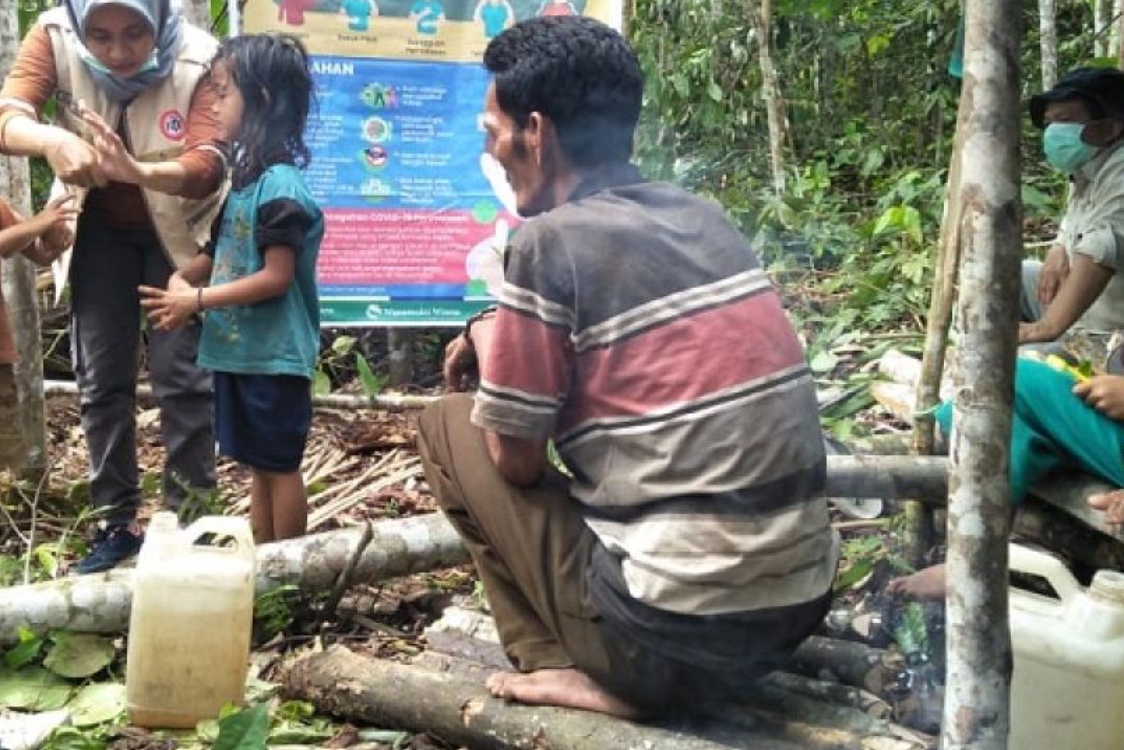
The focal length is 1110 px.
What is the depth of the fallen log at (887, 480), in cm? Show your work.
Edge pixels: (827, 472), (948, 482)
Real size ≈ 36.8 cm
Size in pixels = sqrt((948 - 827)^2 + (482 - 472)^2) = 121 px
Distance from the camera = focal length * real size / size in pixels = 1110 * 36.8 / 121 = 337.6 cm
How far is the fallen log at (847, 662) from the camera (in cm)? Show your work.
Edge pixels: (797, 649), (900, 681)
Real size ≈ 26.9 cm
Size in pixels = sqrt((900 - 797)^2 + (681 - 649)^2) = 108 px
Distance from the camera = focal length * real size / size in pixels = 1110 * 26.9 / 108 = 276.5 cm
